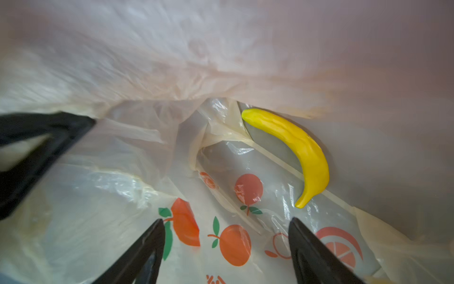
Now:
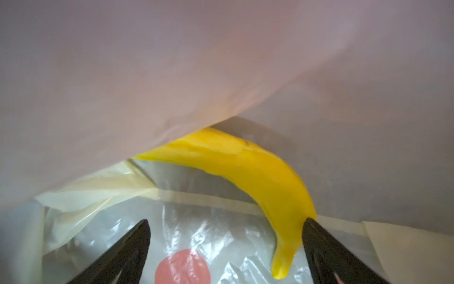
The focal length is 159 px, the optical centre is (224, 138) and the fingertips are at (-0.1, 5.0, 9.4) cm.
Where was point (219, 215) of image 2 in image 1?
[278, 168]
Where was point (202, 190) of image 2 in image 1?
[273, 151]
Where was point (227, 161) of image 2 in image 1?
[296, 140]
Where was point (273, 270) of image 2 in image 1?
[296, 203]
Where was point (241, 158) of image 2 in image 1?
[302, 142]
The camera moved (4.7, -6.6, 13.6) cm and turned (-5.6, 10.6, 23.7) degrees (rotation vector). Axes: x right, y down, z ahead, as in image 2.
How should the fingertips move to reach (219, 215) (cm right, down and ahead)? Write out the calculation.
Same point in image 1: (278, 168)
Lens distortion: small
With the camera's turn undone = (278, 168) rotated by (5.6, -10.6, -23.7) degrees = (251, 134)
Shift in y = 134 - 215 = -81 px
Pixels from centre = 134 - 138 = -4 px
Depth = (focal length × move down - pixels from centre × move ahead) / shift = (159 × (-6.6) - (-4) × 13.6) / (-81) = (-1049.4 - (-54.4)) / (-81) = -995 / (-81) = 12.3 cm
Right of the camera ≈ -0.3 cm
Down from the camera ≈ 5.6 cm
Offset = (right, down, depth) - fingertips = (-0.3, 5.6, 12.3) - (-0.1, 5.0, 9.4) = (-0.2, 0.6, 2.9) cm
Between the fingers? no
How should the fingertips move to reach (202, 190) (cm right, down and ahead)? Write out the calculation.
Same point in image 1: (273, 151)
Lens distortion: small
With the camera's turn undone = (273, 151) rotated by (5.6, -10.6, -23.7) degrees = (241, 121)
Shift in y = 121 - 190 = -69 px
Pixels from centre = 121 - 138 = -17 px
Depth = (focal length × move down - pixels from centre × move ahead) / shift = (159 × (-6.6) - (-17) × 13.6) / (-69) = (-1049.4 - (-231.2)) / (-69) = -818.2 / (-69) = 11.9 cm
Right of the camera ≈ -1.7 cm
Down from the camera ≈ 3.6 cm
Offset = (right, down, depth) - fingertips = (-1.7, 3.6, 11.9) - (-0.1, 5.0, 9.4) = (-1.6, -1.4, 2.5) cm
Between the fingers? no
